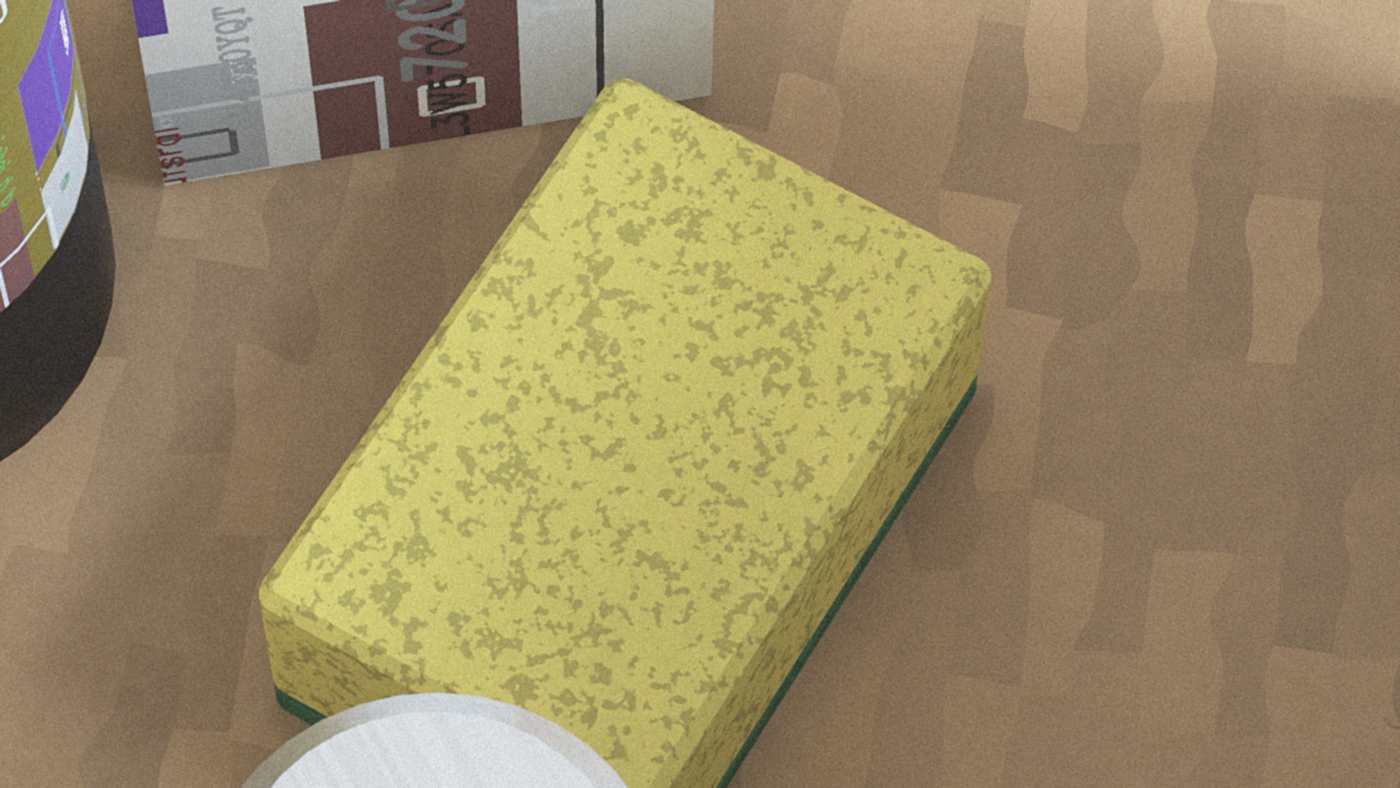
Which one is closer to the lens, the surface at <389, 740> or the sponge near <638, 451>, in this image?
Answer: the surface at <389, 740>
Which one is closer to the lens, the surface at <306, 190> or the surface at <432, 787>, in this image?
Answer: the surface at <432, 787>
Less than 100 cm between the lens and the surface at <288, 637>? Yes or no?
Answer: yes
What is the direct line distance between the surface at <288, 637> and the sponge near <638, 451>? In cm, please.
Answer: 5.4 cm
